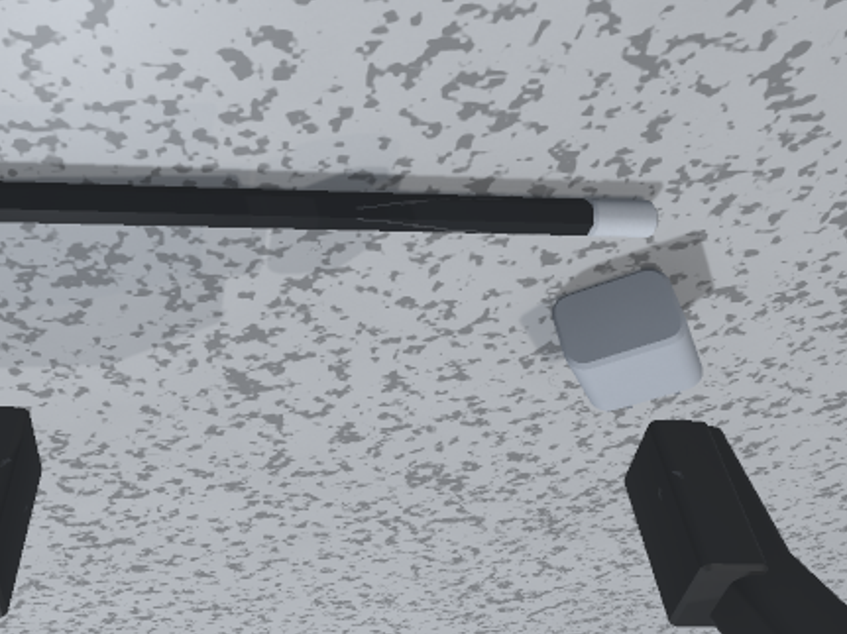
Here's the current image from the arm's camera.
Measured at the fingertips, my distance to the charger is 12cm.
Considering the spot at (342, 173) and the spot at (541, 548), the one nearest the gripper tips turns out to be the spot at (342, 173).
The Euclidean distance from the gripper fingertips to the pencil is 7cm.
